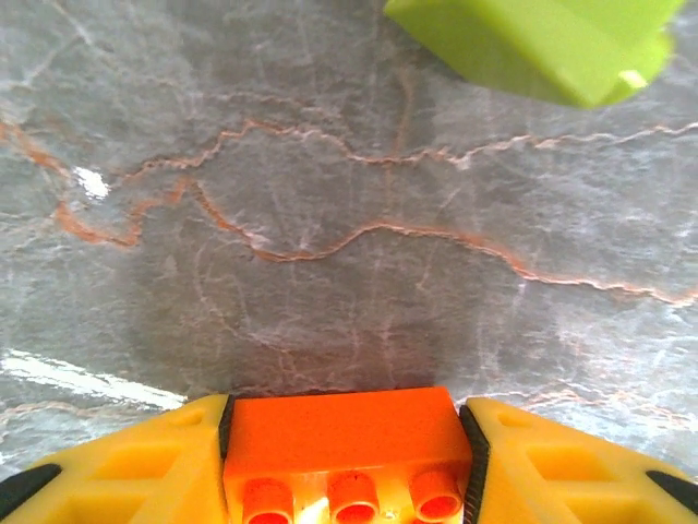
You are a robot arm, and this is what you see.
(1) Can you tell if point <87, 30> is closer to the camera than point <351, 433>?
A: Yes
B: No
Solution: A
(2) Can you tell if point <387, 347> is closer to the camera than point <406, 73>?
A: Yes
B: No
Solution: B
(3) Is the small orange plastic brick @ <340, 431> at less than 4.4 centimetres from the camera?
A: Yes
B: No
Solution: B
